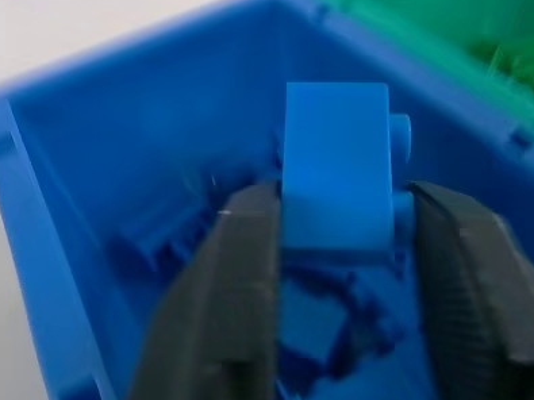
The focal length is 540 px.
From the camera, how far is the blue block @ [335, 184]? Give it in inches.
3.7 inches
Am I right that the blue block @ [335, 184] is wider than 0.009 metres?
Yes
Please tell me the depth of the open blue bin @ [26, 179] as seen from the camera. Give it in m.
0.145 metres
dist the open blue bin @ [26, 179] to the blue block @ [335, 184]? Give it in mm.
97 millimetres
